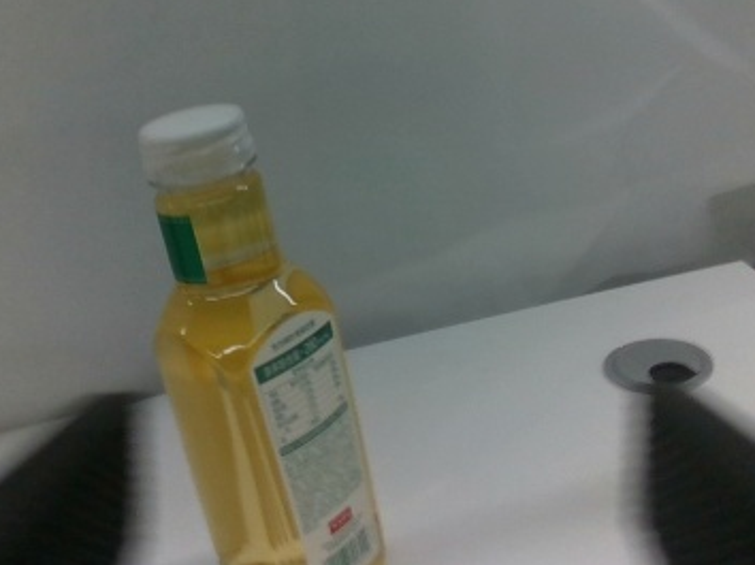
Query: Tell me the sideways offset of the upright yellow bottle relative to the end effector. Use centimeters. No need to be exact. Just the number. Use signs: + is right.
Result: -4
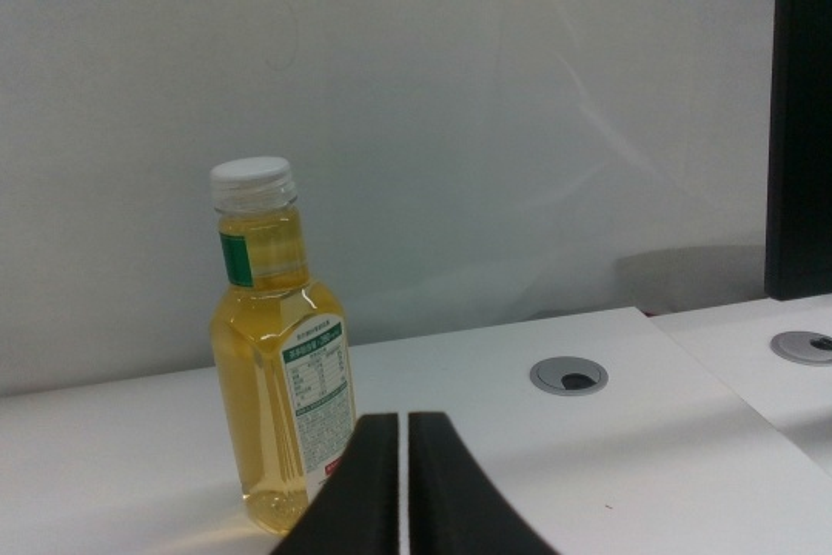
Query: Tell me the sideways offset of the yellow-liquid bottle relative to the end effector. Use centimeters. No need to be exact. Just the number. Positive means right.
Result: -6
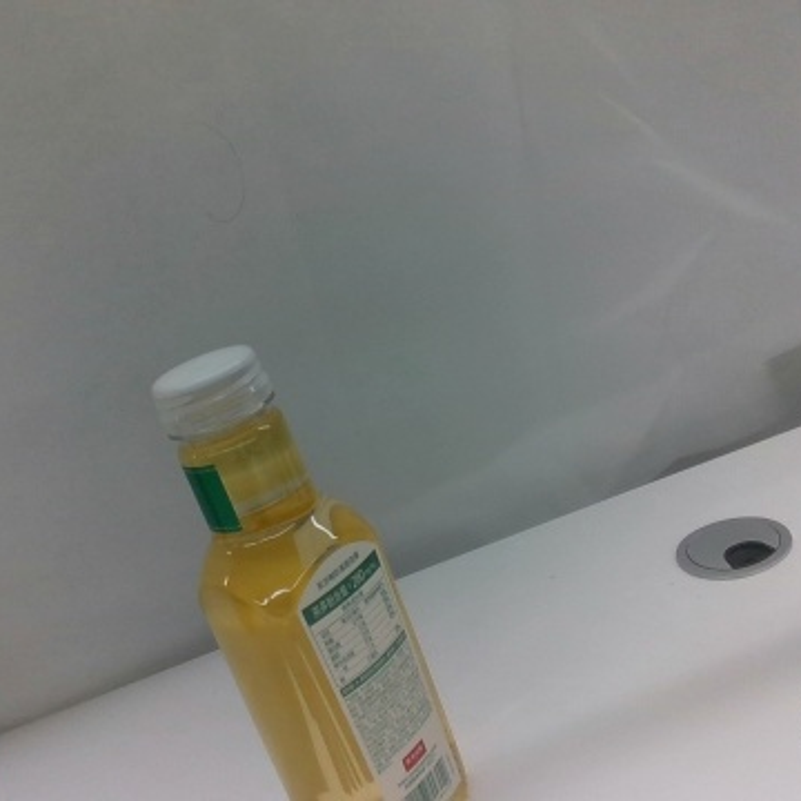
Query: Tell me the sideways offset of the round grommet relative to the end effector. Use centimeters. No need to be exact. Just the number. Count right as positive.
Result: 18
